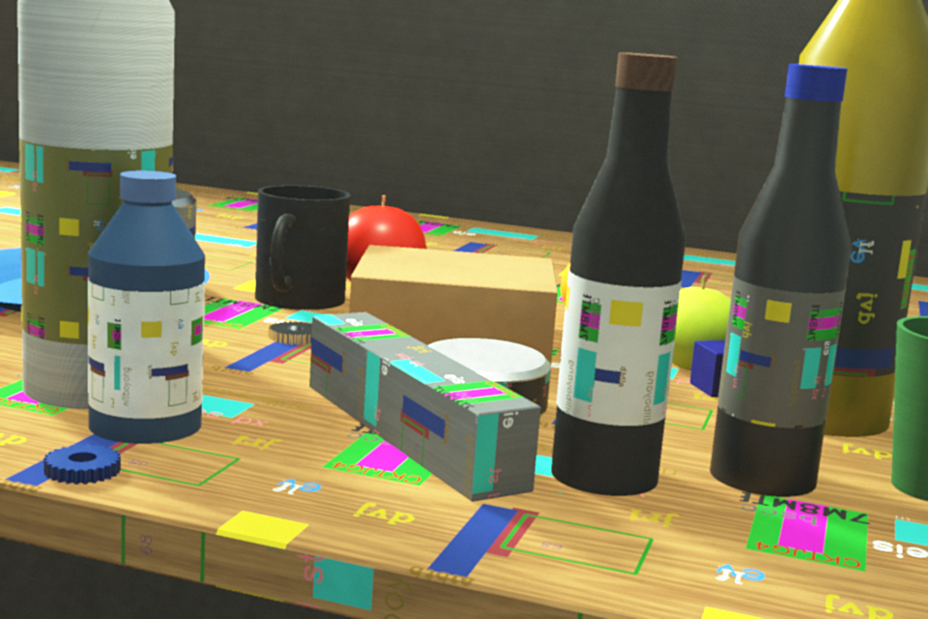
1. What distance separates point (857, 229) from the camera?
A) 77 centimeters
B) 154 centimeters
A)
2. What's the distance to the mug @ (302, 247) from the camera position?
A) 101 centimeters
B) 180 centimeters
A)
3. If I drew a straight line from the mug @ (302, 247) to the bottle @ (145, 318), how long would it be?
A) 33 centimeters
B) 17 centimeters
A)
